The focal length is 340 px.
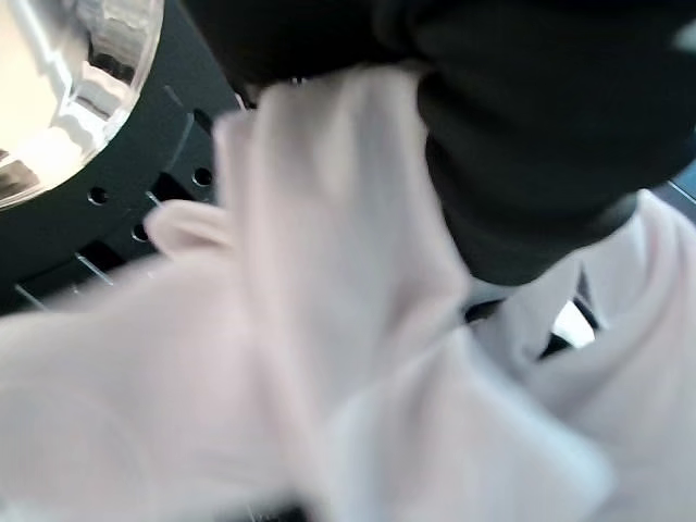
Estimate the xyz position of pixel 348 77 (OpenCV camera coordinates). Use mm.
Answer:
(-1, -43, 72)

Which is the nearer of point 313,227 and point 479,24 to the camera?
point 479,24

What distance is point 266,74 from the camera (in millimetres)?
75

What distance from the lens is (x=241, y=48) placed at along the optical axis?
70mm

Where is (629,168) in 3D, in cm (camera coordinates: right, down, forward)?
(4.6, -1.9, 5.8)

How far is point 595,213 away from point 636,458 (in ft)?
0.328

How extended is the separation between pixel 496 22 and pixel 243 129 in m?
0.058

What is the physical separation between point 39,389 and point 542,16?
0.176 metres

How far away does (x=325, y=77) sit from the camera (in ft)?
0.244

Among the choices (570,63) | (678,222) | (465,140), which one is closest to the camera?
(570,63)

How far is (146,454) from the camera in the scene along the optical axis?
119 mm

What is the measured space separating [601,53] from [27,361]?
0.185 meters

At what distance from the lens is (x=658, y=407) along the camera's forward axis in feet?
0.384

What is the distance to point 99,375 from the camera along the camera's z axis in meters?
0.125

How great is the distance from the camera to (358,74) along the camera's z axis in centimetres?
7.2

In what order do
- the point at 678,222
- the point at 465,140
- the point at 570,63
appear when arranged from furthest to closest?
the point at 678,222 > the point at 465,140 > the point at 570,63

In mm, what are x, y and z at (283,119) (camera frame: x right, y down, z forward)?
(-17, -37, 78)

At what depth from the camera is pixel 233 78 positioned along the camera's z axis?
7.8cm

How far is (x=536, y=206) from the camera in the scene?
70 mm

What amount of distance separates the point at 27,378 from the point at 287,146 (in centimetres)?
13.3

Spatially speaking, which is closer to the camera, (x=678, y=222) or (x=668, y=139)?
(x=668, y=139)
